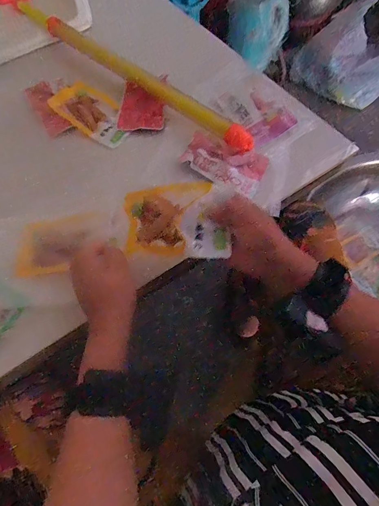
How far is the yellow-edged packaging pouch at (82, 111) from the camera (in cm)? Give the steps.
Opposite edges: (61, 88), (124, 138)
Actual span ≈ 12.9 cm
Span in pixels = sqrt((124 - 61)^2 + (138 - 88)^2) = 80 px
Focal length ≈ 310 px
Distance = focal length * actual span / span in pixels = 310 * 12.9 / 80 = 50.0 cm
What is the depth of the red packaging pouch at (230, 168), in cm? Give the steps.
Opposite edges: (187, 147), (262, 178)
Actual span ≈ 11.7 cm
Span in pixels = sqrt((262 - 187)^2 + (178 - 147)^2) = 81 px
Distance = focal length * actual span / span in pixels = 310 * 11.7 / 81 = 44.8 cm
